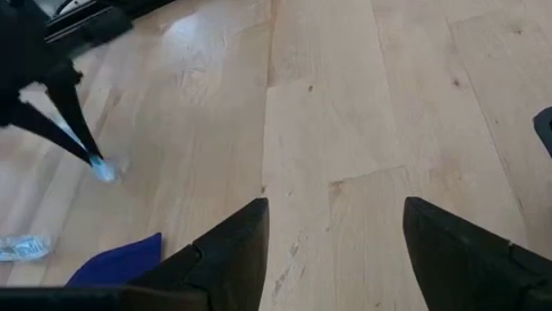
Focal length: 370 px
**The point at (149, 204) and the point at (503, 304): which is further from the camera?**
The point at (149, 204), it's more distant.

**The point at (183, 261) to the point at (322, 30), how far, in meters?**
Estimated: 0.271 metres.

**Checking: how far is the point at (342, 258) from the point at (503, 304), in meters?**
It comes to 0.136 metres.

